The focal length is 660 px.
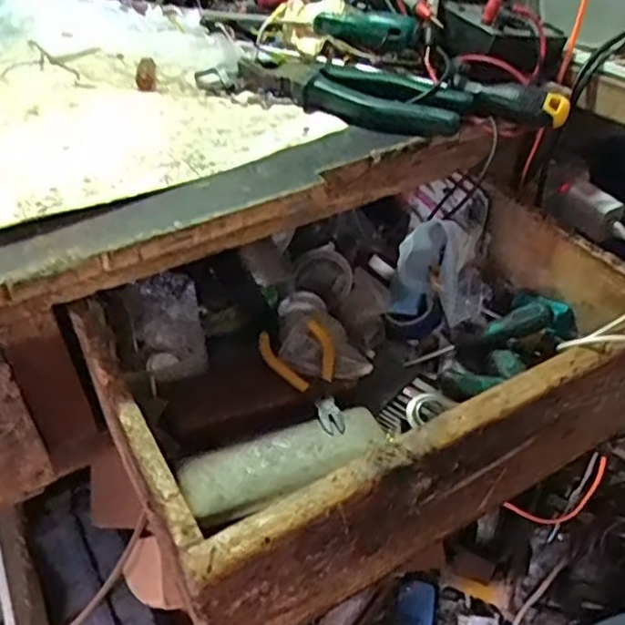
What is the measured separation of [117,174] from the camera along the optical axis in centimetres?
45.3

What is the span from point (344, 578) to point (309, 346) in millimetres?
180

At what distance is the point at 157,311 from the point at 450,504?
0.258 metres

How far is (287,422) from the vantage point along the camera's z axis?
19.15 inches

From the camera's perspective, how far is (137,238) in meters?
0.399

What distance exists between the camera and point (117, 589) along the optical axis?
75.4 cm

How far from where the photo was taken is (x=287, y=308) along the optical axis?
0.589 metres

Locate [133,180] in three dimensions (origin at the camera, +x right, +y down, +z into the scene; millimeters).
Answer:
(-121, -89, 445)

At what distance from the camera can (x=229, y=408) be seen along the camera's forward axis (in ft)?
1.626

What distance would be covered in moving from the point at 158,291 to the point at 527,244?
1.042 ft

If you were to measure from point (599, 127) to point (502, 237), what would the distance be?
16.7 cm

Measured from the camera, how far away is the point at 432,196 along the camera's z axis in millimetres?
639

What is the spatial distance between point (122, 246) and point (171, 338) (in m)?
0.130

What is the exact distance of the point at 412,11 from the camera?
55.2 centimetres

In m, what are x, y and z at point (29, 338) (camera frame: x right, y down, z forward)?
(-0.198, 0.018, 0.461)

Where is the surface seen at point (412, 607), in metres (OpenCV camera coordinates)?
(0.155, 0.459, 1.027)

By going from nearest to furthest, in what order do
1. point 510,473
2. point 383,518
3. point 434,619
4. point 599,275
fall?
point 383,518 < point 510,473 < point 599,275 < point 434,619

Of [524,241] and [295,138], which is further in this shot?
[524,241]

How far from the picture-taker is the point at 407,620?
103.1cm

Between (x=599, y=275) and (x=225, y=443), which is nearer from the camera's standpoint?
(x=225, y=443)

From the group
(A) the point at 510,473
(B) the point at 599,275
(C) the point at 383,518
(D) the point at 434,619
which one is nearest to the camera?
(C) the point at 383,518

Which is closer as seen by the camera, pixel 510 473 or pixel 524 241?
pixel 510 473

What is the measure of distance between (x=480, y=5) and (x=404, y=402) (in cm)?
34.2
